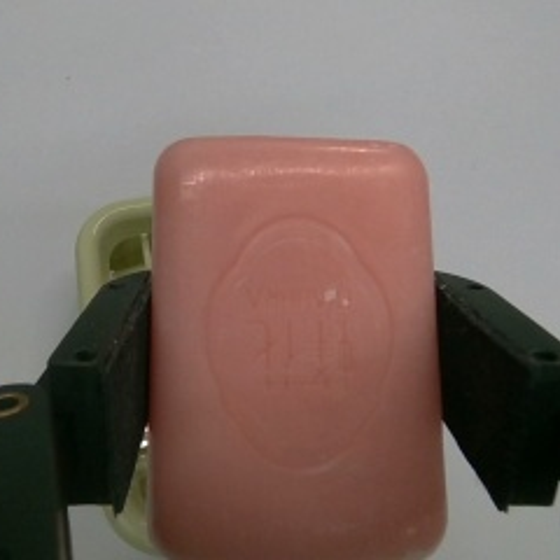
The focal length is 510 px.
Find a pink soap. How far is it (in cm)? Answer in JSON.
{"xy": [295, 402], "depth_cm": 8.1}
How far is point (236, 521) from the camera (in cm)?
7.8
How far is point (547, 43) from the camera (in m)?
0.297
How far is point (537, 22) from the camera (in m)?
0.306
